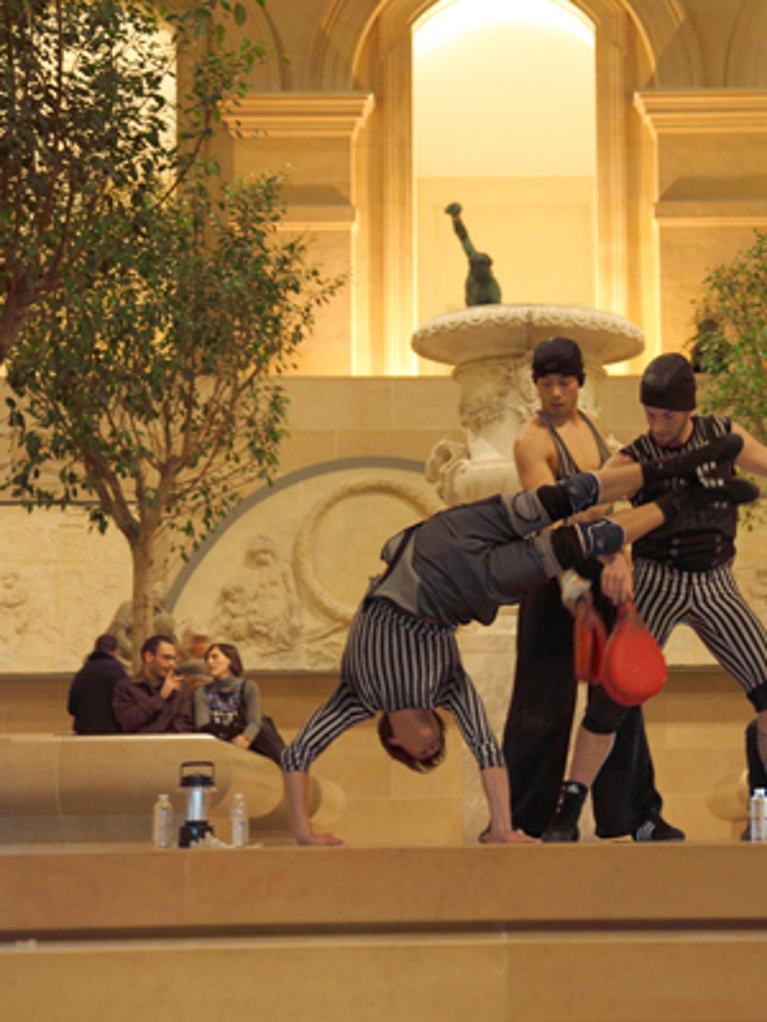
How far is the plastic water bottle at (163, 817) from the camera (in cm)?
713.3
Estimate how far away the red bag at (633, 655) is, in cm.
537.1
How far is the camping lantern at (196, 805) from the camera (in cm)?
732.4
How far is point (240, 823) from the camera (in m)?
6.949
